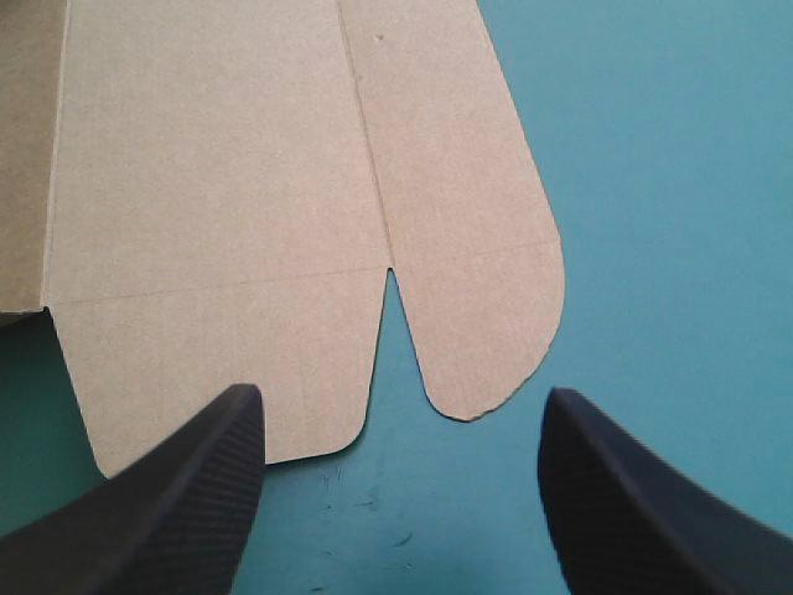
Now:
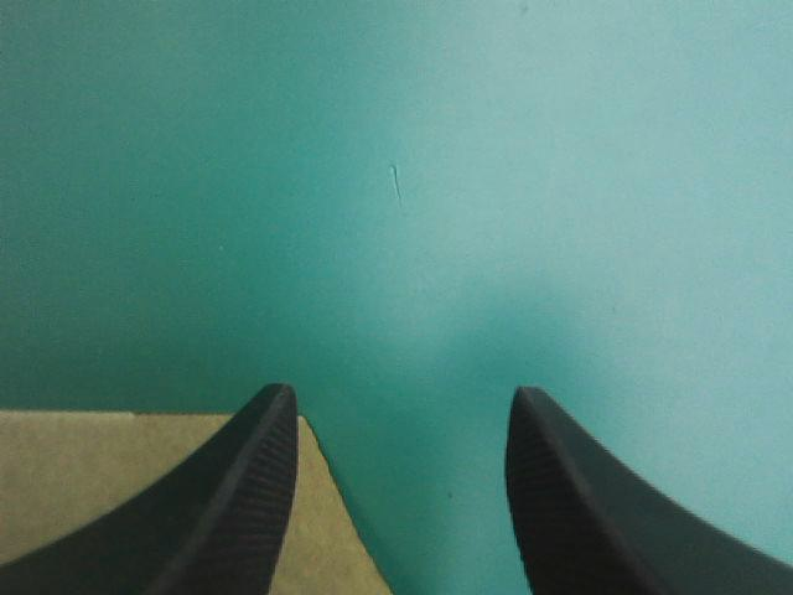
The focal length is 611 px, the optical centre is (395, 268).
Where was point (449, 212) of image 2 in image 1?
[433, 43]
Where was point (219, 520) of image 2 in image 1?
on the gripper
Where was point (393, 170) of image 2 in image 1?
[397, 26]
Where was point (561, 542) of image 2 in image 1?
on the gripper
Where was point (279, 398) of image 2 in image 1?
on the gripper
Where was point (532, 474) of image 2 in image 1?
on the gripper
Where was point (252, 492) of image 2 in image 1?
on the gripper
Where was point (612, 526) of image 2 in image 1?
on the gripper
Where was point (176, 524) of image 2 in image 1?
on the gripper
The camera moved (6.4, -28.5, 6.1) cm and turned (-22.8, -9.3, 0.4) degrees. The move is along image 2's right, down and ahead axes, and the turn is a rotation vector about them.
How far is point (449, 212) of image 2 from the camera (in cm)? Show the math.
Same point in image 1: (433, 43)
Lens distortion: small
Corrected for the turn = (433, 43) rotated by (22.8, 9.3, -0.4) degrees = (559, -316)
Shift in y = -316 − 212 = -528 px
Pixels from centre = -316 − 268 = -584 px
Depth = (focal length × move down − pixels from centre × move ahead) / shift = (611 × (-28.5) − (-584) × 6.1) / (-528) = (-17413.5 − (-3562.4)) / (-528) = -13851.1 / (-528) = 26.2 cm
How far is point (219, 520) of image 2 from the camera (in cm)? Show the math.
Same point in image 1: it moves with the camera, so can't triangulate
Estimated depth ≈ 7.5 cm
